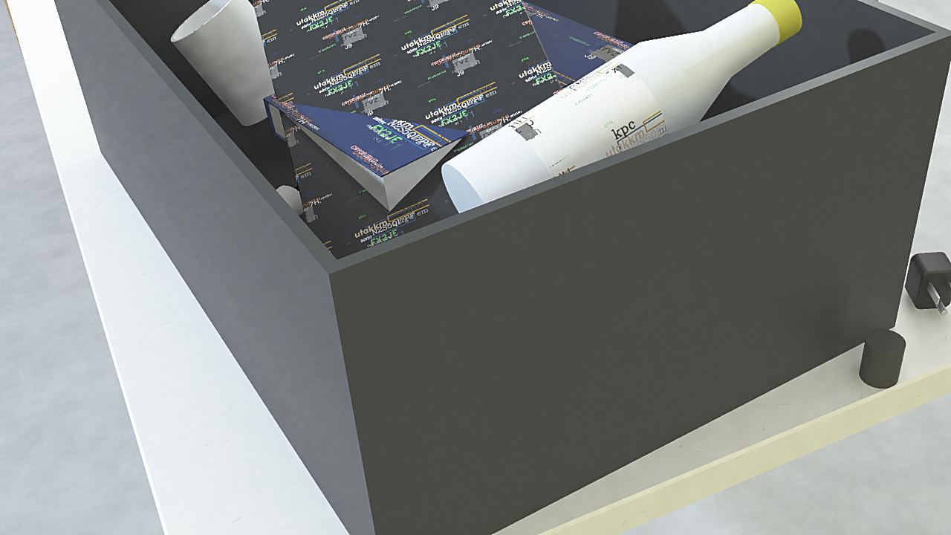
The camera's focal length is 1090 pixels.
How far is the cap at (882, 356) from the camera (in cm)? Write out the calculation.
True size ~ 3.8 cm
Endpoints: (876, 387), (888, 330)
Size in the image = sqrt((888 - 876)**2 + (387 - 330)**2) = 58 px
Distance from the camera = focal length * true size / size in the image = 1090 * 3.8 / 58 = 71.4 cm
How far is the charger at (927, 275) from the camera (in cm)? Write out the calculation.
True size ~ 3.9 cm
Endpoints: (927, 253), (927, 308)
Size in the image = 308 - 253 = 55 px
Distance from the camera = focal length * true size / size in the image = 1090 * 3.9 / 55 = 77.3 cm
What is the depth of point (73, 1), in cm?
85.2
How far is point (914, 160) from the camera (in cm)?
67.3
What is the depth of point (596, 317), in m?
0.589
